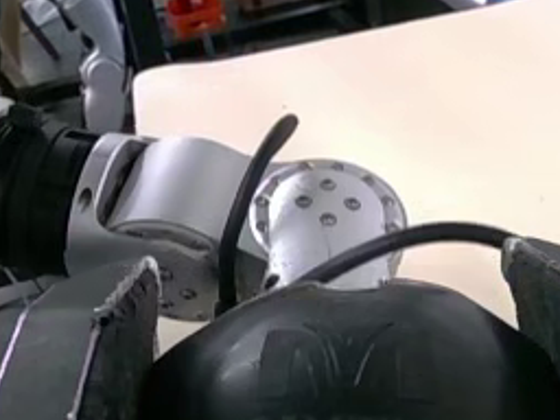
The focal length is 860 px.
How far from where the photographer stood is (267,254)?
30.5cm

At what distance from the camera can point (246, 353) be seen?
0.08 metres

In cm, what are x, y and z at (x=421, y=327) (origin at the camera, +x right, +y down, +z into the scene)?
(1.3, 1.1, 7.9)

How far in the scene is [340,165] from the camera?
0.32 m

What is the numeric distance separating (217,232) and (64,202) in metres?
0.06

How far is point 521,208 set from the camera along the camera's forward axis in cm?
47.3

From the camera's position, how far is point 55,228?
31.9cm

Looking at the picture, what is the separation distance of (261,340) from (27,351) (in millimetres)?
22

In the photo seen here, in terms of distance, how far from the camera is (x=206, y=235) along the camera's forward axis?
31.1cm

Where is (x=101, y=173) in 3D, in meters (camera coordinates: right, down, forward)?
(-0.067, -0.014, 0.318)

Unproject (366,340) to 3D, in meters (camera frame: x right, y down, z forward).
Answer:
(0.008, 0.012, 0.078)

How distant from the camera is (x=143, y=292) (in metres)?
0.09

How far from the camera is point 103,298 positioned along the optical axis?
3.07 inches

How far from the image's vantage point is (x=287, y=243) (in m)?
0.30
